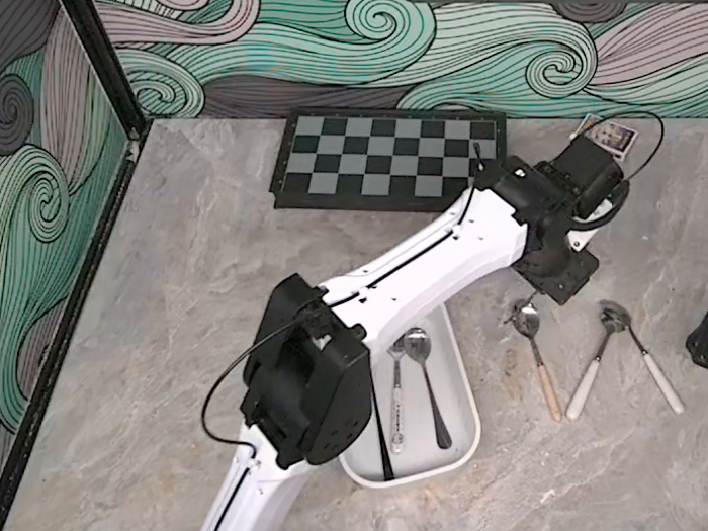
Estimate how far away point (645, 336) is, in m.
0.984
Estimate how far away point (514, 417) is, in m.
0.912
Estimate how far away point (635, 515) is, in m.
0.839
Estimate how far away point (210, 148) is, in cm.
120.3
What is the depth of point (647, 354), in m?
0.956
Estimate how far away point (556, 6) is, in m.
1.128
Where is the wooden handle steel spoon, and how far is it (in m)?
(526, 317), 0.973 m
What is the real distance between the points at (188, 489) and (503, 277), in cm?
47.9
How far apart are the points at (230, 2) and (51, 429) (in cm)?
63.0
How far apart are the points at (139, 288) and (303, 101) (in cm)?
39.9
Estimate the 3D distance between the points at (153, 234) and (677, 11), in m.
0.860
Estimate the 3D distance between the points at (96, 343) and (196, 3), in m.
0.508
